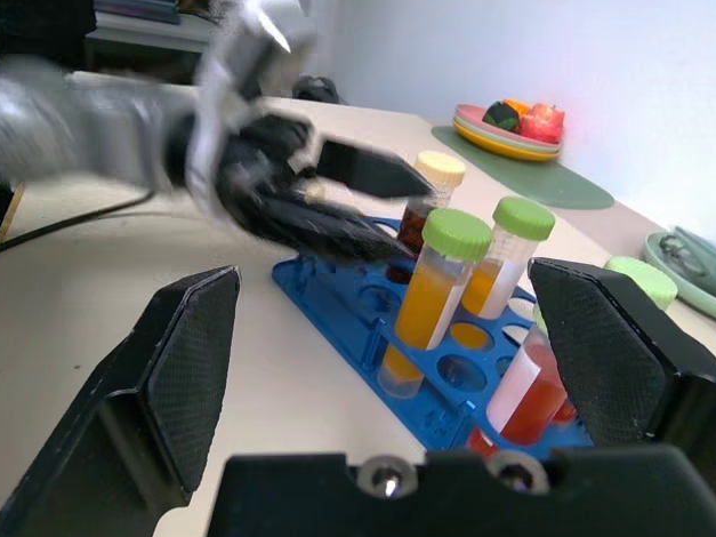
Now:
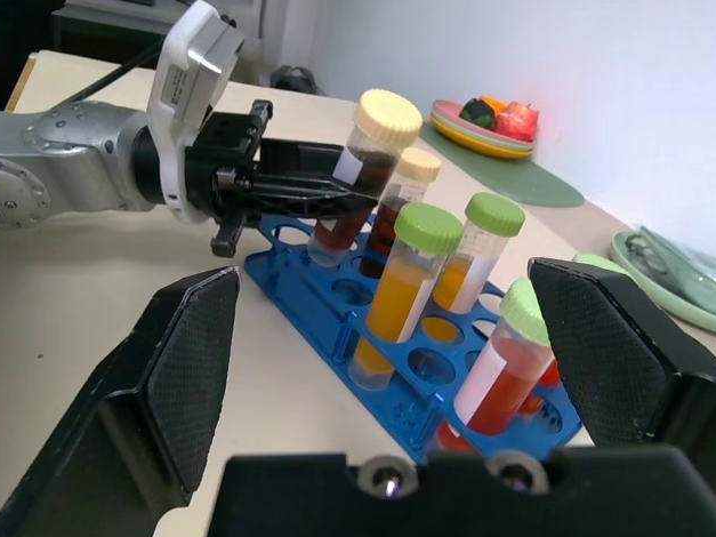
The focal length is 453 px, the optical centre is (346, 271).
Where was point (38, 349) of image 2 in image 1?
[75, 360]
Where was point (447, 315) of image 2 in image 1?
[476, 321]
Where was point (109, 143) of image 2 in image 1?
moved
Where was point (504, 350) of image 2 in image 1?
[537, 356]
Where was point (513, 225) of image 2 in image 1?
[542, 229]
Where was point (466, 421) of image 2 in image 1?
[499, 429]
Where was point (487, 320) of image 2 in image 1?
[518, 325]
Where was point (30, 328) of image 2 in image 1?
[67, 339]
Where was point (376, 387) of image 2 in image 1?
[405, 395]
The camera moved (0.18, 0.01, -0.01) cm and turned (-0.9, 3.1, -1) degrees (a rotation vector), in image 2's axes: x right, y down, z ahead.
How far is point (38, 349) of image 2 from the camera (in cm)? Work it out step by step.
Match in image 1: (75, 360)
Lens distortion: small
Corrected for the turn = (75, 360) rotated by (0.9, -3.1, 1) degrees = (40, 351)
Shift in x = 40 − 38 = 2 px, too small to triangulate
Estimated depth ≈ 24.0 cm
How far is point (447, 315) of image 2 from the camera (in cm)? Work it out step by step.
Match in image 1: (476, 321)
Lens distortion: small
Corrected for the turn = (476, 321) rotated by (0.9, -3.1, 1) degrees = (449, 315)
Shift in x = 449 − 447 = 2 px, too small to triangulate
Estimated depth ≈ 28.7 cm
